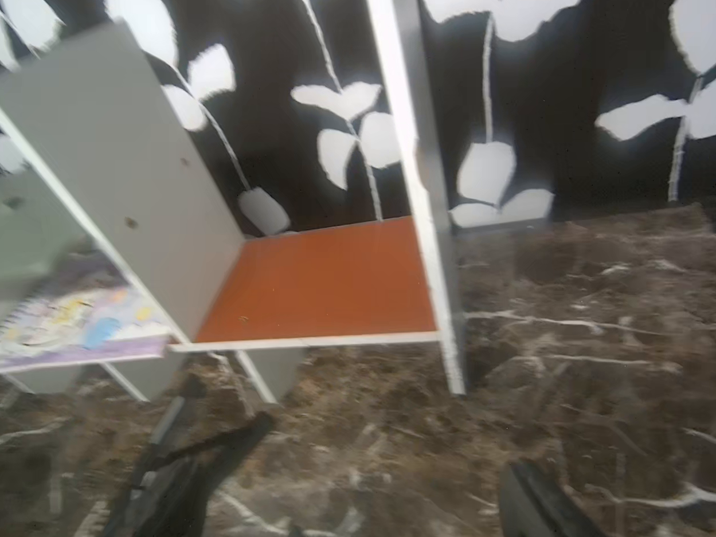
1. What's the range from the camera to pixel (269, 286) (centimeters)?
Estimated at 40.0 centimeters.
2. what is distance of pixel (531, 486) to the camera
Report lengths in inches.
I'd say 3.4 inches.
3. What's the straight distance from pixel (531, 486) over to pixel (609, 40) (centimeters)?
Around 49.1 centimeters.
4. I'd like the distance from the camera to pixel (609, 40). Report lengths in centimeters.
That's 41.9 centimeters.
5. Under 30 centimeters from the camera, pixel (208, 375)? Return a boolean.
False
